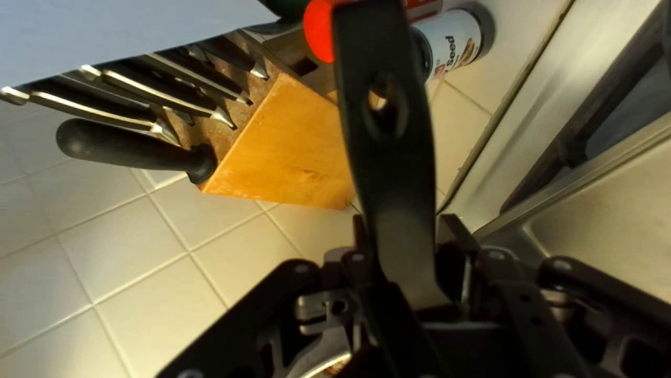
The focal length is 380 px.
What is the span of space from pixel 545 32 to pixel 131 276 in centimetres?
50.7

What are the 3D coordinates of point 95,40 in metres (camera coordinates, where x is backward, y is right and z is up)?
(-0.156, -0.099, 0.062)

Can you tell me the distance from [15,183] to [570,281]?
0.66 meters

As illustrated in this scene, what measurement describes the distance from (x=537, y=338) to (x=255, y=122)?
0.28 m

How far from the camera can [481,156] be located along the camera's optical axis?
37.6cm

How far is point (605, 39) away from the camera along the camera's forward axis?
25.5 cm

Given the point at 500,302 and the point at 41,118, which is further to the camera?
the point at 41,118

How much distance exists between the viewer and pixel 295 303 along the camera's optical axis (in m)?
0.11

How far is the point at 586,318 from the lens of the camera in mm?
113

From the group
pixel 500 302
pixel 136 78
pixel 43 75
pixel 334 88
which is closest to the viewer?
pixel 500 302

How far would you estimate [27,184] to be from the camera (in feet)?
1.75

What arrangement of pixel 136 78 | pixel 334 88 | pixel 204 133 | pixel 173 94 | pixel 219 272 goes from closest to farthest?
pixel 136 78
pixel 173 94
pixel 204 133
pixel 334 88
pixel 219 272

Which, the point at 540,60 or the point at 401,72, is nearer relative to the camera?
the point at 401,72

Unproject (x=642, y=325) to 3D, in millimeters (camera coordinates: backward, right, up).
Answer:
(-95, 75, -33)

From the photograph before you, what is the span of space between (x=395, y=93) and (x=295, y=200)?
1.187ft

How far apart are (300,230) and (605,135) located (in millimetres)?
391

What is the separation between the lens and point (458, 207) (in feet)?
1.42

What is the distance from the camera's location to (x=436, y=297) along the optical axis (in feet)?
0.44

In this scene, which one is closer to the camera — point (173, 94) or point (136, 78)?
point (136, 78)

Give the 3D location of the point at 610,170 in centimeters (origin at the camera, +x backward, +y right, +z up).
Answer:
(-25.4, 18.0, 1.4)

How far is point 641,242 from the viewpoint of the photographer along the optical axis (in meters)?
0.28

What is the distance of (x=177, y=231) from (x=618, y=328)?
1.709 feet

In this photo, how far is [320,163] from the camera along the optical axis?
442mm
